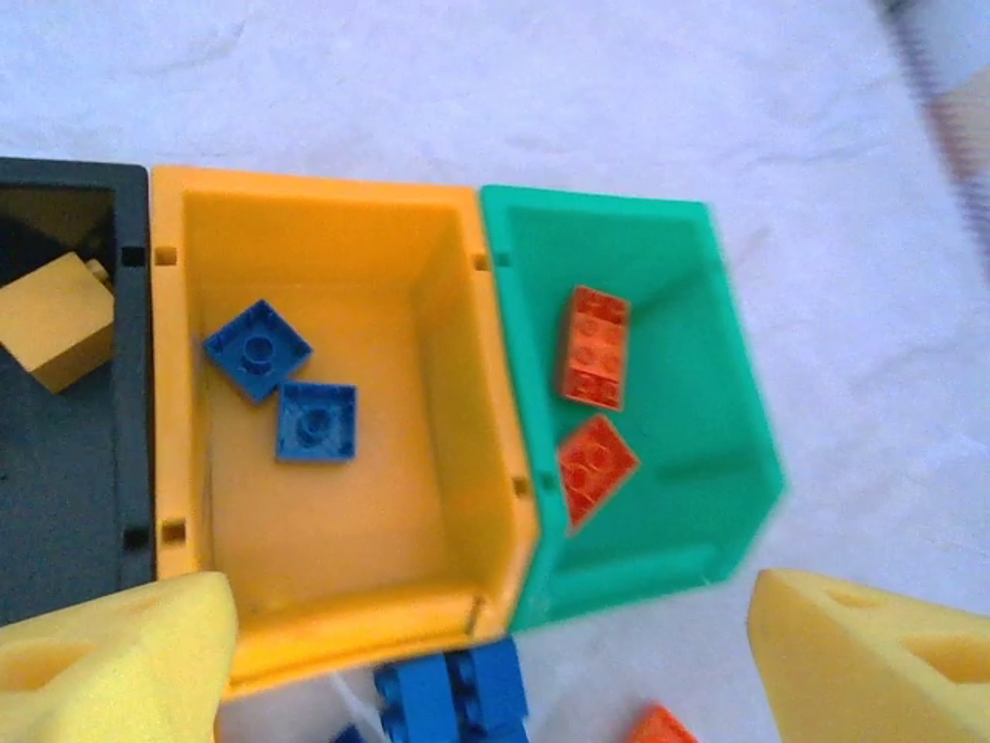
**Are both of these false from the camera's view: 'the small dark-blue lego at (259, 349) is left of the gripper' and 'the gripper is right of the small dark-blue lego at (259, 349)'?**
no

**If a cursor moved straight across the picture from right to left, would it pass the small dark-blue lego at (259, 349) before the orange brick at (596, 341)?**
no

